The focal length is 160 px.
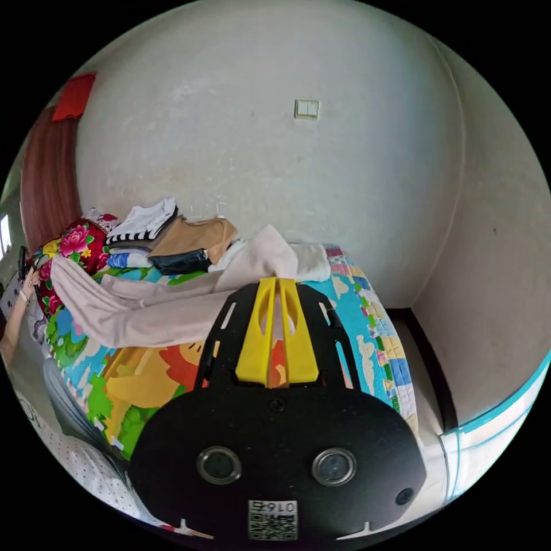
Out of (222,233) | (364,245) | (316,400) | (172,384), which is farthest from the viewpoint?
(364,245)

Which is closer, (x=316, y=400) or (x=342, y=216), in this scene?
(x=316, y=400)

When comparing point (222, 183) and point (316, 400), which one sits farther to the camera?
point (222, 183)

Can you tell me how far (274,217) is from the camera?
1.145m

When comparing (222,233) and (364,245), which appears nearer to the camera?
(222,233)

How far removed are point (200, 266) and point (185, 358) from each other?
1.824ft

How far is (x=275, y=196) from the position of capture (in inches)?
41.40

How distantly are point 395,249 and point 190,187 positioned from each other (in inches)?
70.20

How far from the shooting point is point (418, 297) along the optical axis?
1.435 m

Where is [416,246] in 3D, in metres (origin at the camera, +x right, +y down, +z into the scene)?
(1.281, -0.303, 1.135)

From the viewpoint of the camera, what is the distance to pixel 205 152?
2.885ft

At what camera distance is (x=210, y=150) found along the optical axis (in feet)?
2.847

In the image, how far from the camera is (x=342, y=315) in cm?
59.6

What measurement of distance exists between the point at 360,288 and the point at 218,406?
820 mm

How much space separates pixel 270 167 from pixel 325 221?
21.80 inches

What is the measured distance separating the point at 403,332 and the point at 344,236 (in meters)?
1.361

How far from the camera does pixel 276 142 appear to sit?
0.834 m

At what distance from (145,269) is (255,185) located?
968mm

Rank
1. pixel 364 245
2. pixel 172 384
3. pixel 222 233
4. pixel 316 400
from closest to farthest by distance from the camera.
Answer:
pixel 316 400 → pixel 172 384 → pixel 222 233 → pixel 364 245

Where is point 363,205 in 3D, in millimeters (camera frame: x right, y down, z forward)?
(641, -548, 1020)

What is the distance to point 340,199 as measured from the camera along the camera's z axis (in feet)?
3.351

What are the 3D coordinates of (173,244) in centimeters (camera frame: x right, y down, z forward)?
(-63.5, -21.4, 86.5)

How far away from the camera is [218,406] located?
43mm
